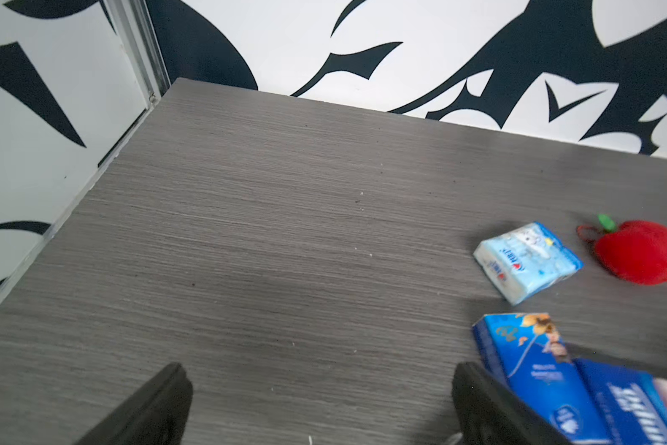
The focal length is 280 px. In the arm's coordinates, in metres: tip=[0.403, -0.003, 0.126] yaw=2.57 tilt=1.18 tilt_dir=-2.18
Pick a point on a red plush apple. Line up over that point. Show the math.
Red plush apple: pixel (641, 251)
Spot straight below the gripper: (299, 428)
Offset right in the image ≈ 0.306 m
Offset up in the image ≈ 0.125 m
Image right, in the arm's axes = (cos(yaw), sin(yaw)) = (cos(2.57), sin(2.57)) = (-0.841, 0.541)
Image up, in the arm's axes = (-sin(yaw), cos(yaw)) = (-0.541, -0.841)
Move = offset right × image right + offset up × image up = 0.306 × (-0.841, 0.541) + 0.125 × (-0.541, -0.841) = (-0.325, 0.060) m
Goal = tip + move = (0.403, -0.003) + (-0.325, 0.060) = (0.078, 0.057) m
Length of the move = √((-0.325)² + 0.060²) = 0.330 m
Lined up before moving (within 0.02 m)? 0.330 ≥ 0.02, so no
